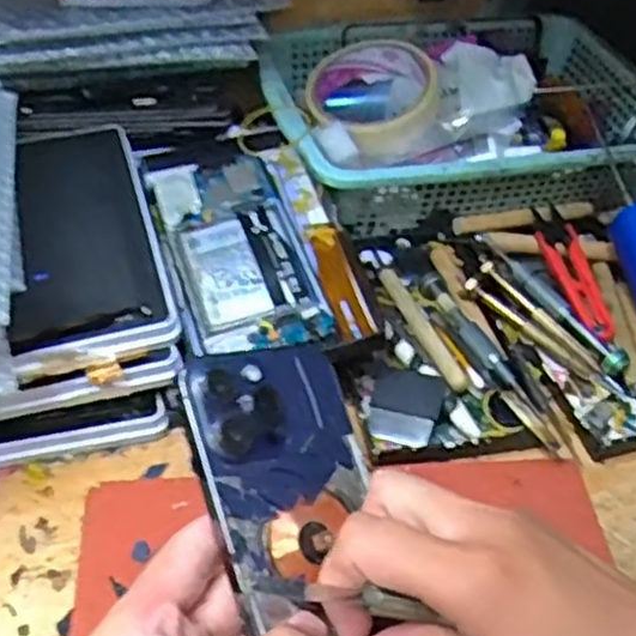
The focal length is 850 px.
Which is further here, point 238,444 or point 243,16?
point 243,16

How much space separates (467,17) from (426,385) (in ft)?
1.181

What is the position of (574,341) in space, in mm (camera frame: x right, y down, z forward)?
(152, 14, 497)

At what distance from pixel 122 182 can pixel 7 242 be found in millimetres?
133

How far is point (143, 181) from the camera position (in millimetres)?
519

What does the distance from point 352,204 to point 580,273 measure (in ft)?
0.489

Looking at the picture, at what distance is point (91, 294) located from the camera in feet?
1.462

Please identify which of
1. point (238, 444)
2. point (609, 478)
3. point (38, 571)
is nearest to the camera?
point (238, 444)

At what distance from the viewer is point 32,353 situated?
0.416 m

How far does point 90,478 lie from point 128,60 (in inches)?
9.95

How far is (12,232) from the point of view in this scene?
0.388 m

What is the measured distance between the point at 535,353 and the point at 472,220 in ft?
0.355

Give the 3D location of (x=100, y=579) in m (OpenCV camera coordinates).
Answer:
(-0.099, 0.119, 0.385)

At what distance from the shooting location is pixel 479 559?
0.276 m

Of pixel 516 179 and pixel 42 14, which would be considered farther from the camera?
pixel 516 179

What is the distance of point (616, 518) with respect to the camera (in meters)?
0.425

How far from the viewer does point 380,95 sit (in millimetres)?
630

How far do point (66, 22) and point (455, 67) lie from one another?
279 millimetres

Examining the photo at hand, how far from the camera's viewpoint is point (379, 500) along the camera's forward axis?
0.318 m

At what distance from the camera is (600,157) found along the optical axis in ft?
1.765

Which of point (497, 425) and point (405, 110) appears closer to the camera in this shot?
point (497, 425)

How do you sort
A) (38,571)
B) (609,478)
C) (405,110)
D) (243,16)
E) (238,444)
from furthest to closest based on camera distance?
(405,110) → (243,16) → (609,478) → (38,571) → (238,444)

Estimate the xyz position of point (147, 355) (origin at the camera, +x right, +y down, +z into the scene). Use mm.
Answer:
(-86, 19, 431)
